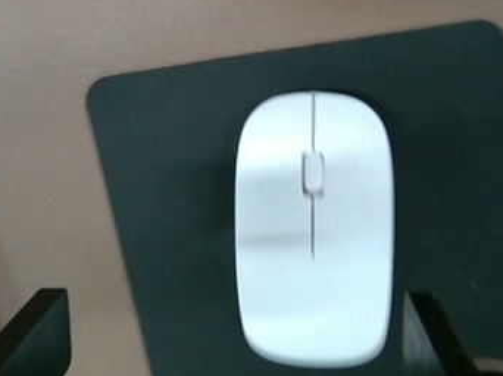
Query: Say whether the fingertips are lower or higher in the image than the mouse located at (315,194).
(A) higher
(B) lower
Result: B
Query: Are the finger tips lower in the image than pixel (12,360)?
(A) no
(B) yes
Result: A
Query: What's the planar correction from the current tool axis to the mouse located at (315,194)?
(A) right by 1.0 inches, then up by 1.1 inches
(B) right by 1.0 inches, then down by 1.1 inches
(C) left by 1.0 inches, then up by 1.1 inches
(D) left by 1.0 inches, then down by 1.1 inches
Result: A
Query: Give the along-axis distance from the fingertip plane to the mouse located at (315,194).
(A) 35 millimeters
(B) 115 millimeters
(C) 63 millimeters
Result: A
